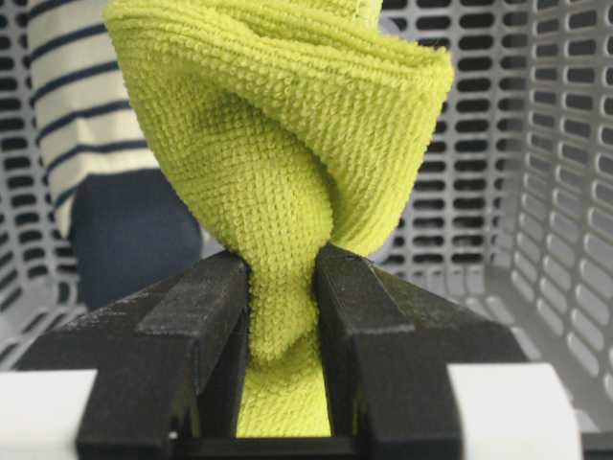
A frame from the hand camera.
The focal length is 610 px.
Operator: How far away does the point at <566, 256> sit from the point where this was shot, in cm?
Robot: 36.2 centimetres
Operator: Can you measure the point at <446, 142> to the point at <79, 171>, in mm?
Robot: 233 millimetres
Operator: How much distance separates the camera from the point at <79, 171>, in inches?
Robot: 12.8 inches
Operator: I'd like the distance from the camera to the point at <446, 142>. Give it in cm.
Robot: 40.7 centimetres
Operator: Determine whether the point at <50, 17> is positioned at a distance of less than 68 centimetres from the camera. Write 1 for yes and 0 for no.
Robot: 1
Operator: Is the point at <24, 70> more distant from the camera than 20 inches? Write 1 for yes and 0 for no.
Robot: 0
